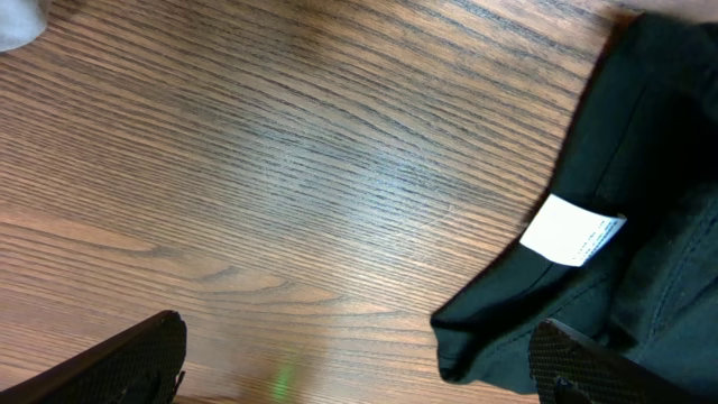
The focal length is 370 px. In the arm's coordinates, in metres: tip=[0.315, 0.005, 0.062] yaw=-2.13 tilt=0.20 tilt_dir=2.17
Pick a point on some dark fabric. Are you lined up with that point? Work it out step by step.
Dark fabric: pixel (636, 168)
Spot straight below the gripper: (373, 182)
Gap right in the picture ≈ 0.099 m
Gap up in the picture ≈ 0.014 m
Picture right, in the arm's axes = (cos(yaw), sin(yaw)) = (cos(-2.13), sin(-2.13)) = (-0.531, -0.848)
Picture up, in the arm's axes = (-sin(yaw), cos(yaw)) = (0.848, -0.531)
Move = gap right · picture right + gap up · picture up = 0.099 · (-0.531, -0.848) + 0.014 · (0.848, -0.531) = (-0.041, -0.091) m
Target = tip + move = (0.315, 0.005) + (-0.041, -0.091) = (0.274, -0.086) m
Distance to move = √((-0.041)² + (-0.091)²) = 0.100 m
Lined up (within 0.02 m)? 0.100 ≥ 0.02, so no
